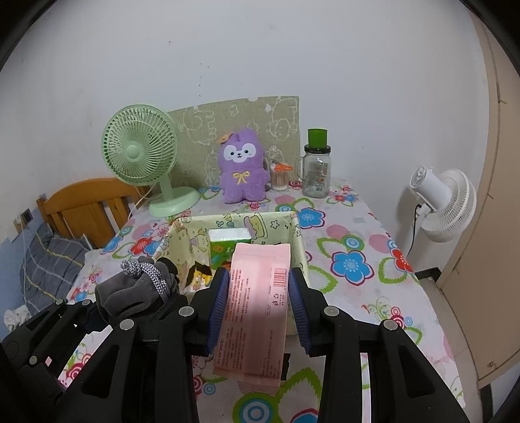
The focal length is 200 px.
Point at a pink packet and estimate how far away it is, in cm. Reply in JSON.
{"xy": [248, 353], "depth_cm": 9.6}
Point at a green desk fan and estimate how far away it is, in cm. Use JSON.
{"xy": [139, 143], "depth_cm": 37.9}
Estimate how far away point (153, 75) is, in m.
0.458
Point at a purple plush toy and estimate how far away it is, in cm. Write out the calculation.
Pixel: (244, 178)
Edges: (220, 168), (262, 164)
Size in the image = sqrt((262 - 220)^2 + (168 - 164)^2) = 42 px
Real size: about 12.0 cm
Depth = focal length * real size / size in the image = 200 * 12.0 / 42 = 57.1 cm
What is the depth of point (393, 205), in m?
0.701
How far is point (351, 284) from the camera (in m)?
0.288
